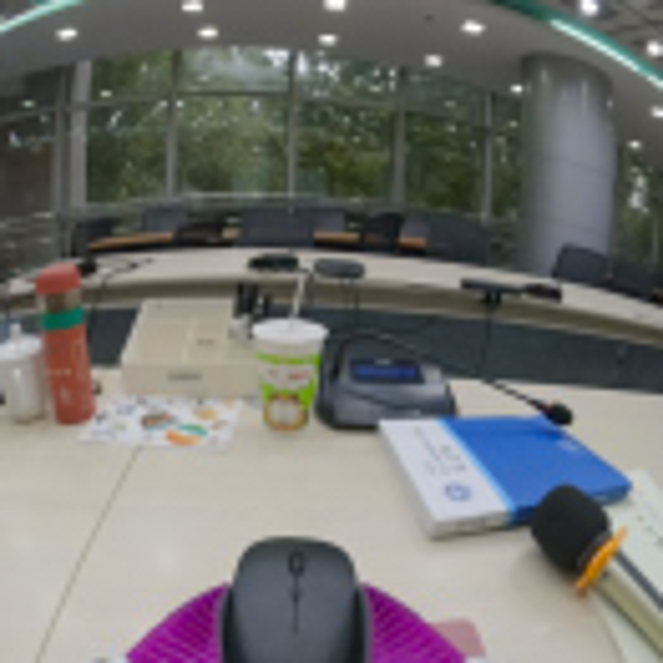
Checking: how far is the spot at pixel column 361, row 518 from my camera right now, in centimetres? 41.3
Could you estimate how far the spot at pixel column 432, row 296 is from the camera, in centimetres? 178.7
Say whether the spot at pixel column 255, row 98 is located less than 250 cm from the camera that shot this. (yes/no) No.
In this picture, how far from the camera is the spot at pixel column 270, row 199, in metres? 5.120
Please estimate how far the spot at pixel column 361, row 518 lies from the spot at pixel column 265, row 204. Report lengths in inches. 200.2
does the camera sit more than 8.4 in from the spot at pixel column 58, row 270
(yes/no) Yes.
